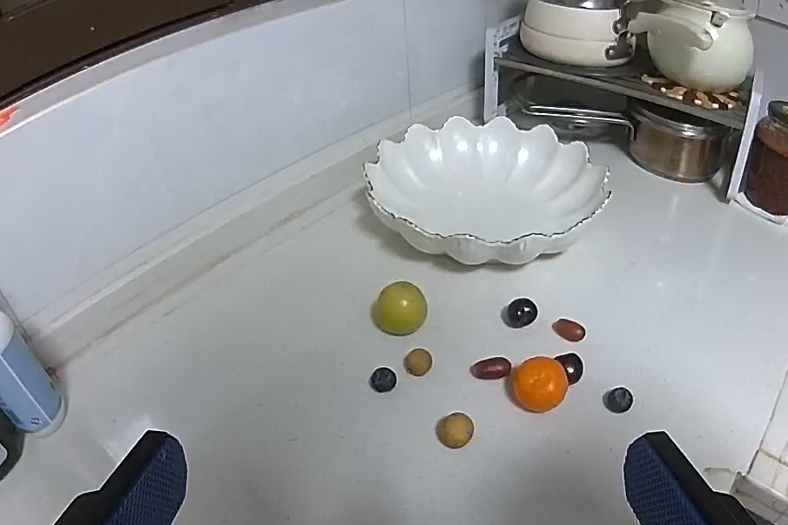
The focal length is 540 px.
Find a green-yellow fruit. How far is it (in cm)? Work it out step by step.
Location: (399, 310)
Edges: (373, 308), (427, 308)
Size in pixels = 427 - 373 = 54 px
True size ~ 4.9 cm
Depth = focal length * true size / size in pixels = 540 * 4.9 / 54 = 49.0 cm
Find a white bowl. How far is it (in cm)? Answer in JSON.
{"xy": [471, 192], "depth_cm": 66.5}
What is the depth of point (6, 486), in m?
0.367
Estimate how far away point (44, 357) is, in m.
0.464
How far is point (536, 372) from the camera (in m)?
0.410
